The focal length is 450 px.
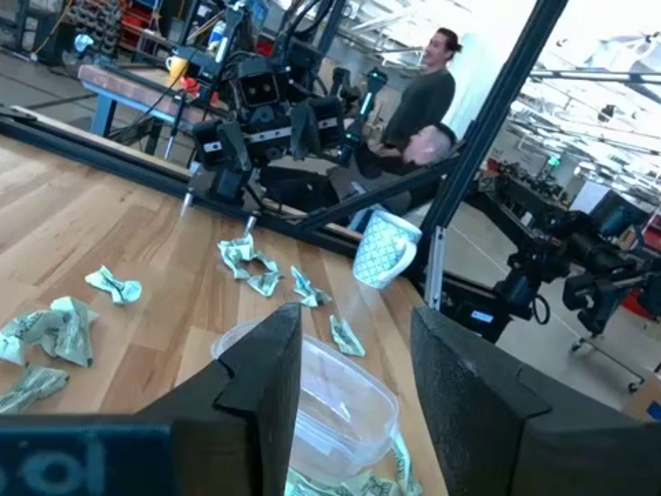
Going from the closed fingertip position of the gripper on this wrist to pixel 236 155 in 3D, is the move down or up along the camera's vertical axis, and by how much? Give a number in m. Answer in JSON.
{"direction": "up", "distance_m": 0.138}

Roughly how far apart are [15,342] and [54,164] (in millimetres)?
425

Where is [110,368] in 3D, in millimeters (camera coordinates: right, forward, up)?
(-164, 326, -90)

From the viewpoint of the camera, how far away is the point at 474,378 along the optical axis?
0.241 ft

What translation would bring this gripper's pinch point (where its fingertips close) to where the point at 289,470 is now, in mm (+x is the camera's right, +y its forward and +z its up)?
(-36, 197, -134)

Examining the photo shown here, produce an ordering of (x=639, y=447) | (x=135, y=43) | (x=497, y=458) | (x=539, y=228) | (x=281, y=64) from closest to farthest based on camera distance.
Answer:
(x=639, y=447) → (x=497, y=458) → (x=281, y=64) → (x=539, y=228) → (x=135, y=43)

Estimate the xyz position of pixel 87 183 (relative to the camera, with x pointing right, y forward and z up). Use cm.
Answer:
(-33.9, 61.3, 8.9)

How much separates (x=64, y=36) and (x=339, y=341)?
489.0 cm

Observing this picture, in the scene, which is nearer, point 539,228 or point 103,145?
point 103,145

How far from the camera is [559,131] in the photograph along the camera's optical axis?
4601mm

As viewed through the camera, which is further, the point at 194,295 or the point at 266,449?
the point at 194,295

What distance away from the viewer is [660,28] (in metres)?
4.195

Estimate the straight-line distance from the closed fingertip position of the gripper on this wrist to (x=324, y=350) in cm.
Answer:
28.1

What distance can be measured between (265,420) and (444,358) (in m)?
0.038

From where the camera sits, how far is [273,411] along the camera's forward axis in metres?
0.072

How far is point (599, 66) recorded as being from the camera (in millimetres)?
4425

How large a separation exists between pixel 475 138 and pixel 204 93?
1.247 meters

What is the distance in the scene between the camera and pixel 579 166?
171.63 inches

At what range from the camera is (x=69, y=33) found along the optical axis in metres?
4.097

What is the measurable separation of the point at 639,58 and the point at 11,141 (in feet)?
17.358

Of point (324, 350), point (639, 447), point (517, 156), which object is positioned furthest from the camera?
point (517, 156)

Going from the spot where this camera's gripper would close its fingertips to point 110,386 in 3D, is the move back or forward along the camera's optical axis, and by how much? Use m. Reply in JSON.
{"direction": "forward", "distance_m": 0.200}

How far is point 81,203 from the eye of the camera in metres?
0.554

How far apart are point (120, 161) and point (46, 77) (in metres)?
4.366

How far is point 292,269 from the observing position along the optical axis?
1.989ft

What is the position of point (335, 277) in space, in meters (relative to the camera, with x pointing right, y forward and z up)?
(0.007, 0.680, -0.045)

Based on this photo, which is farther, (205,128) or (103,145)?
(103,145)
